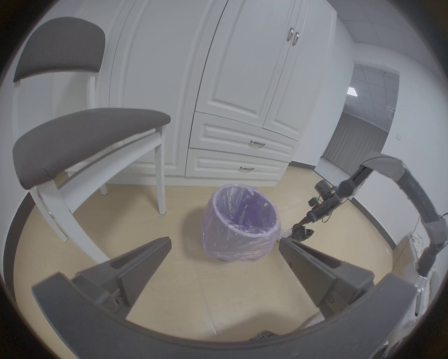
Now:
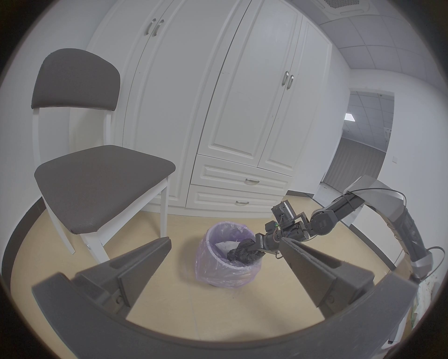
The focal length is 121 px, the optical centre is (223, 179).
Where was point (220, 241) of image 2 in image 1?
[229, 206]
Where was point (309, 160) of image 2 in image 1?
[312, 130]
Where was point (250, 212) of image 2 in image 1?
[255, 179]
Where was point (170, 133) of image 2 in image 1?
[163, 88]
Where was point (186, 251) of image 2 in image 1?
[189, 224]
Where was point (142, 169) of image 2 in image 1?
[128, 115]
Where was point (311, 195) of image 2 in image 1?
[313, 168]
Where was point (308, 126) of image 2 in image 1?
[315, 88]
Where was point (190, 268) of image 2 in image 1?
[196, 242]
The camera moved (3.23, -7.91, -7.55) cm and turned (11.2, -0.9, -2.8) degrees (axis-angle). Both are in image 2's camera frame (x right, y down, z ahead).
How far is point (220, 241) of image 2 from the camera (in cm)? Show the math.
In image 1: (229, 206)
Lens distortion: small
Without the rotation = (229, 206) rotated by (-11.2, 0.9, 2.8) degrees = (229, 233)
Parallax in x = 229 − 220 = 9 px, too small to triangulate
Depth by eye ≈ 50.3 cm
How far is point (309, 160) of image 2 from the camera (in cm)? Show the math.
In image 1: (312, 130)
Lens distortion: too large to triangulate
Depth by eye ≈ 174.2 cm
